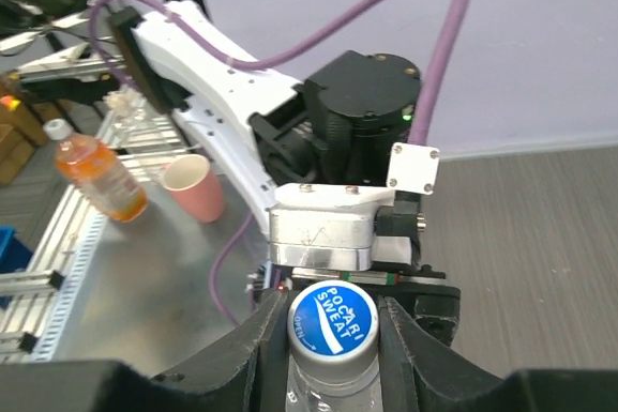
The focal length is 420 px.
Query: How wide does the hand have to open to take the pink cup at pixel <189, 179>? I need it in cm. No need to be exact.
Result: 8 centimetres
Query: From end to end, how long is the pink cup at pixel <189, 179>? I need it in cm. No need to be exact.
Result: 12 centimetres
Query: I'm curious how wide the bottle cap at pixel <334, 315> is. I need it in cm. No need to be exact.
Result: 3 centimetres
